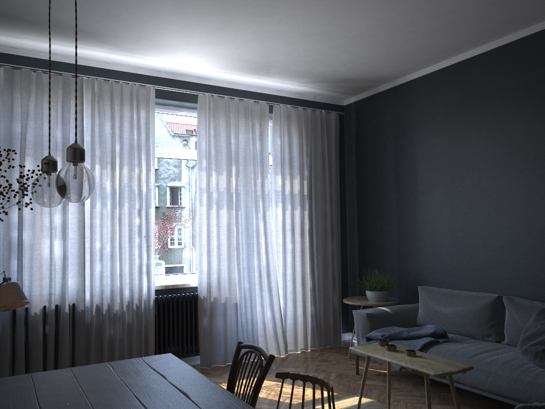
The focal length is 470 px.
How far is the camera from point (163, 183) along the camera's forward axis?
5.01 m

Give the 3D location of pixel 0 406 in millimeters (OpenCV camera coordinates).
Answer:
(-979, 697, 1697)

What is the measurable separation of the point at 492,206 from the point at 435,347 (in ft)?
4.58

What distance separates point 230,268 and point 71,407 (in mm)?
3224

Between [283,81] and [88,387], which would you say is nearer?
[88,387]

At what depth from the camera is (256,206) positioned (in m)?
5.06

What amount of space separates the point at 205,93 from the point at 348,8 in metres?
1.86

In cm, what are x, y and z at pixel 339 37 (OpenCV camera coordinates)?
(58, -150, 405)

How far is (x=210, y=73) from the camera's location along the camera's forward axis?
16.0 feet

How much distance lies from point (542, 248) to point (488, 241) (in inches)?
18.9

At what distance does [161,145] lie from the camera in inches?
197

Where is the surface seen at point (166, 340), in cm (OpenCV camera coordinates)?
(-102, 124, 457)

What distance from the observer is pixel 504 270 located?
13.5 feet

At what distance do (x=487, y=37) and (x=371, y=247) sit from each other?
8.30 ft

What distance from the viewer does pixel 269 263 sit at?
5.08 metres

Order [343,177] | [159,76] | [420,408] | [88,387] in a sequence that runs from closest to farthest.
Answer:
[88,387]
[420,408]
[159,76]
[343,177]

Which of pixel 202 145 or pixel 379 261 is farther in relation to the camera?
pixel 379 261

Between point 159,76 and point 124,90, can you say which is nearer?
point 124,90

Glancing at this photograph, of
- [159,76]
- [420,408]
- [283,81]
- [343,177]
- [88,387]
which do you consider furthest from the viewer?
[343,177]

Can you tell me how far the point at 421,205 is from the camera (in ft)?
16.1

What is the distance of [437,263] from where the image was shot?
4738 millimetres

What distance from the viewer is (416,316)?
15.0 ft

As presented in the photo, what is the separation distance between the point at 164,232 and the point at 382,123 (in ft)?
9.00
